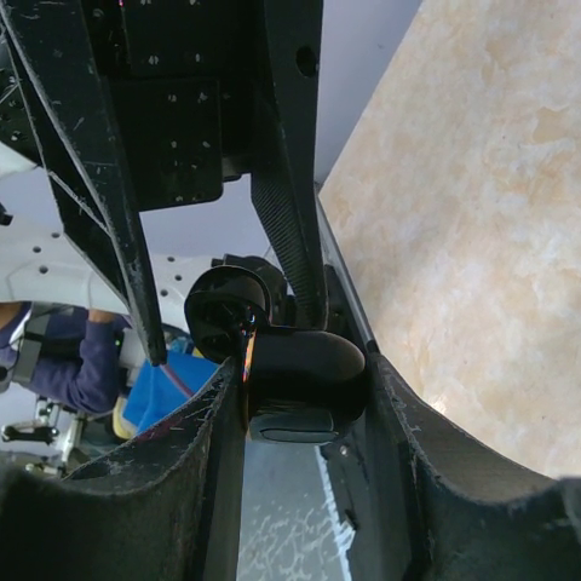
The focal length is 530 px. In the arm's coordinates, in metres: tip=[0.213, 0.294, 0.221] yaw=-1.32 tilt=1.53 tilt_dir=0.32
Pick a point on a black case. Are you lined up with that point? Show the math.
Black case: pixel (301, 364)
Spot straight below the gripper: (310, 366)
Error right in the image ~ 0.022 m
Error up in the image ~ -0.014 m
Image right, in the arm's axes = (cos(yaw), sin(yaw)) = (cos(-1.32), sin(-1.32)) = (0.248, -0.969)
Image up, in the arm's axes = (-sin(yaw), cos(yaw)) = (0.969, 0.248)
Move = error right * image right + error up * image up = 0.022 * (0.248, -0.969) + (-0.014) * (0.969, 0.248) = (-0.008, -0.025) m
New position = tip + move = (0.213, 0.294) + (-0.008, -0.025) = (0.205, 0.269) m
Length of the move = sqrt((-0.008)**2 + (-0.025)**2) = 0.026 m
Lined up (within 0.02 m)? 0.026 >= 0.02, so no
